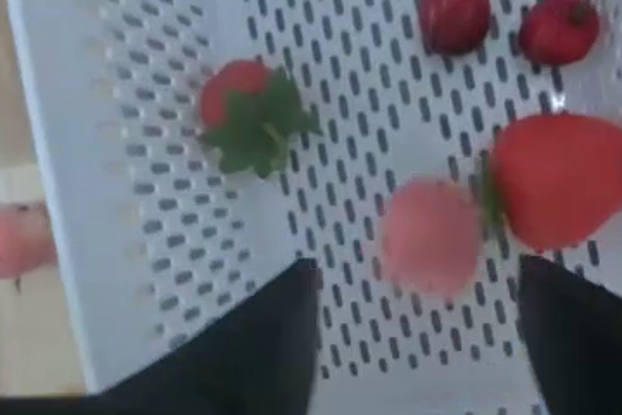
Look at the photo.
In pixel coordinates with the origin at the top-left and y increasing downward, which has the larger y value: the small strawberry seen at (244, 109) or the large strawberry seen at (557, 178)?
the large strawberry
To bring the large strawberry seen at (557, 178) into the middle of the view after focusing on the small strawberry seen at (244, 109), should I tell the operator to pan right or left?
right
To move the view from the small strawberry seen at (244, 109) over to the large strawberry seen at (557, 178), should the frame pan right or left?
right
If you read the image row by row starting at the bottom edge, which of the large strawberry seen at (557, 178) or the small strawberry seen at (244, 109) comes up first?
the large strawberry
